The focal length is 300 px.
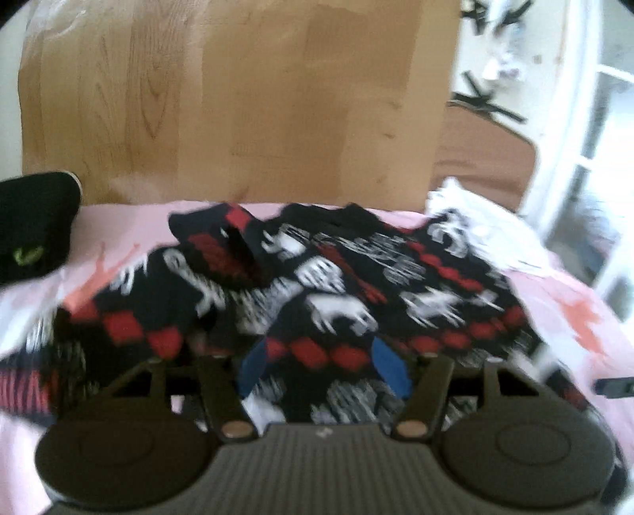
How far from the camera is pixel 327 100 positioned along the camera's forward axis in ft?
1.336

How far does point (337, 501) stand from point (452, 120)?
58.1 centimetres

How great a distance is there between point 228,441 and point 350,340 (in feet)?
0.544

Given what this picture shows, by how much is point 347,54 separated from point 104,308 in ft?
1.495

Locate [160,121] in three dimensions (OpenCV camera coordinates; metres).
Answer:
(-0.248, -0.230, 0.360)

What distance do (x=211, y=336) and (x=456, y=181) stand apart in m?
0.536

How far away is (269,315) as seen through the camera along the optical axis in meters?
0.222

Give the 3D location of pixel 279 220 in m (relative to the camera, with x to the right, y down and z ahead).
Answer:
(-0.050, -0.059, 0.330)

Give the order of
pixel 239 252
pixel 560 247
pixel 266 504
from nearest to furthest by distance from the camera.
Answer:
1. pixel 266 504
2. pixel 239 252
3. pixel 560 247

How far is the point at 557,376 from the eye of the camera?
201 mm

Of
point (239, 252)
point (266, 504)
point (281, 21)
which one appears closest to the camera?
point (266, 504)

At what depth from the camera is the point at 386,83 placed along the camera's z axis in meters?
0.407

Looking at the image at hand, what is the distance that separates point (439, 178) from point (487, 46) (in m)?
0.310

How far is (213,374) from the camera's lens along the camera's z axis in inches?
3.25

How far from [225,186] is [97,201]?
23.7cm

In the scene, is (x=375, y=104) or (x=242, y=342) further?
(x=375, y=104)

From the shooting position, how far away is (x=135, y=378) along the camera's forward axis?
7.6 centimetres

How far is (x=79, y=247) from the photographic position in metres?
0.265

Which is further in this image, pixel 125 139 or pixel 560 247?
pixel 560 247

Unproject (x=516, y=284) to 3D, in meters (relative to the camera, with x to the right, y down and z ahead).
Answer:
(0.275, 0.018, 0.358)

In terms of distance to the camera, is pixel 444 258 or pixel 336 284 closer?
pixel 336 284

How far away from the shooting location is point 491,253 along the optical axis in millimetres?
385

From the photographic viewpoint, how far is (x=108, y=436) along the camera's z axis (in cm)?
4.5
